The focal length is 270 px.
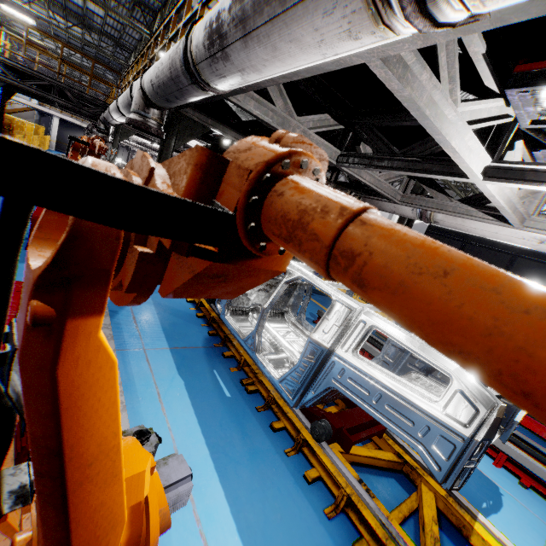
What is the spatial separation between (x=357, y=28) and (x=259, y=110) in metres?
2.43

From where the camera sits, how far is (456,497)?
2961 millimetres

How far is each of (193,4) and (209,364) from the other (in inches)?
585

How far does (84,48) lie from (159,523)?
32068mm

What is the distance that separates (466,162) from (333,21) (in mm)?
1925

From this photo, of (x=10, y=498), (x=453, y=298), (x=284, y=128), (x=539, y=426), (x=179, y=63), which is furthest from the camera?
(x=539, y=426)

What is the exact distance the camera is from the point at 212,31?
182 centimetres

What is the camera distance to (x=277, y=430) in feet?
10.8

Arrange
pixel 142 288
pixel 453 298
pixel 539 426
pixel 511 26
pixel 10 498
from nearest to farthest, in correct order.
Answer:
pixel 453 298 → pixel 142 288 → pixel 10 498 → pixel 511 26 → pixel 539 426

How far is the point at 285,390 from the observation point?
10.2 ft

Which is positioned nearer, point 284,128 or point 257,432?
point 257,432

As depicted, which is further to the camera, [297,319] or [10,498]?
[297,319]

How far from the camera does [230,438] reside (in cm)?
298

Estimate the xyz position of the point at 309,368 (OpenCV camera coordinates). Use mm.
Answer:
(383, 1015, 2887)

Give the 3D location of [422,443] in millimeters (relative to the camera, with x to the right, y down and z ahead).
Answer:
(1088, 1237, 1983)

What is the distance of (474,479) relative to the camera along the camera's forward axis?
3.71 meters

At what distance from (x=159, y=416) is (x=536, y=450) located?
5867 mm

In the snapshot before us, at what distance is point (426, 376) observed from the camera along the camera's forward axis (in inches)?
143

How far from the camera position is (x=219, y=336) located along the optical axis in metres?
4.95

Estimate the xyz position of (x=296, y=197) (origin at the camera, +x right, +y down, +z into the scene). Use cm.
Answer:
(5, -15, 53)

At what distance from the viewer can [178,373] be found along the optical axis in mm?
3658

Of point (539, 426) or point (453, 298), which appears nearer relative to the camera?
point (453, 298)

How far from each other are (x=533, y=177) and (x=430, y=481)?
10.9 ft
